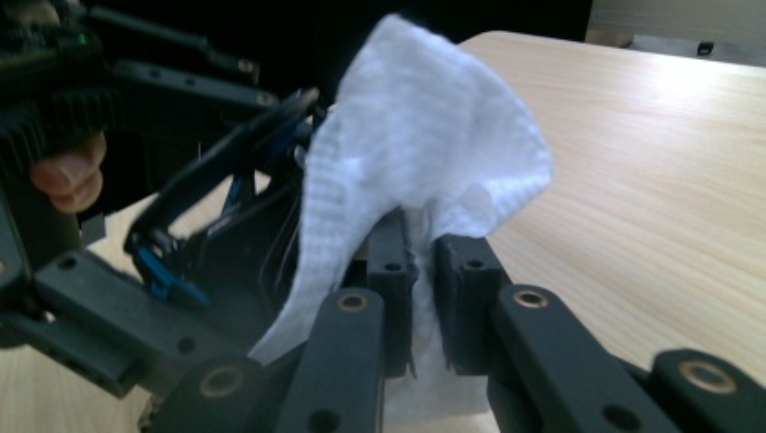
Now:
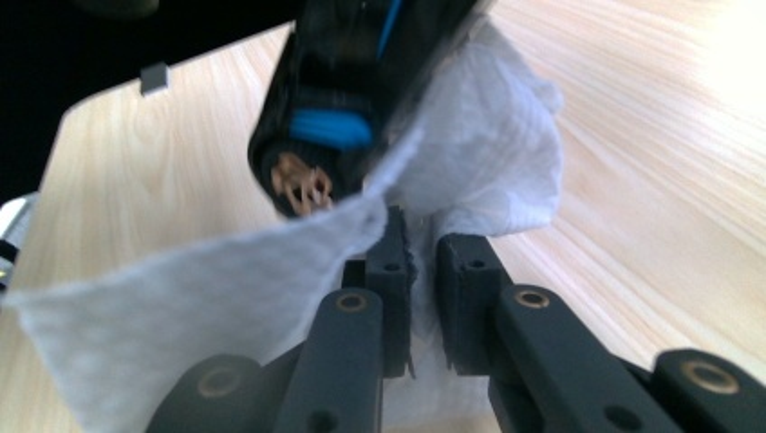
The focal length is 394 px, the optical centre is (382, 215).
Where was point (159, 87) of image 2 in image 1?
[99, 237]
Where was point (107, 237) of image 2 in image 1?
[57, 394]
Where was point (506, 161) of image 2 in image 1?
hidden
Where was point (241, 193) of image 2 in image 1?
hidden
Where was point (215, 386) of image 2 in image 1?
on the gripper
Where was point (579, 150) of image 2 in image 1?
hidden
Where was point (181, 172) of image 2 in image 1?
hidden
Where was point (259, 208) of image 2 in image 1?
hidden
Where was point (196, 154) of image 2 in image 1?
hidden
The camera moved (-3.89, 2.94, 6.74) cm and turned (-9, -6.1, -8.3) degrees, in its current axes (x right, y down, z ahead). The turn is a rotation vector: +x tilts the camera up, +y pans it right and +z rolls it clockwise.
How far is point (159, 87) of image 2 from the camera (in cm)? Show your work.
Same point in image 1: (99, 237)
Lens distortion: small
Corrected for the turn = (99, 237) rotated by (9, 6.1, 8.3) degrees = (160, 140)
Shift in y = 140 − 87 = 53 px
Pixels from centre = 140 − 215 = -75 px
Depth = (focal length × move down − pixels from centre × move ahead) / shift = (394 × 2.94 − (-75) × 6.74) / 53 = (1158.36 − (-505.5)) / 53 = 1663.86 / 53 = 31.4 cm
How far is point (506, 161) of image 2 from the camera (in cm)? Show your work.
Same point in image 1: hidden, so can't triangulate
Depth ≈ 10.4 cm
